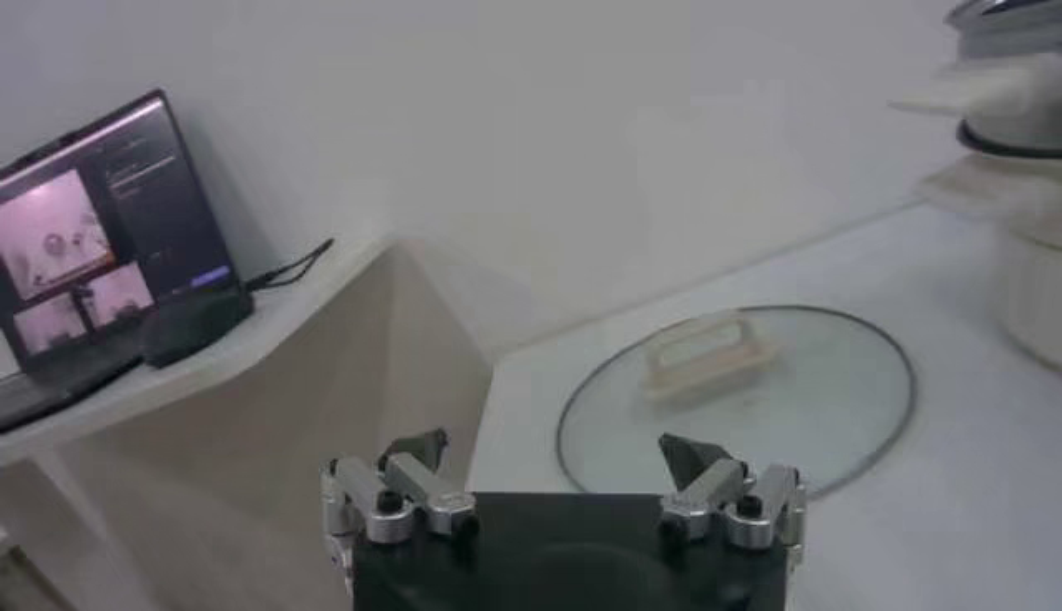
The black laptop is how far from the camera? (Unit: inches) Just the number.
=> 25.2
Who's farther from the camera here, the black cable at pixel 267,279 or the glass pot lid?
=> black cable
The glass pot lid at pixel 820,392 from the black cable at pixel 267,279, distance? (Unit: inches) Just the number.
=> 23.5
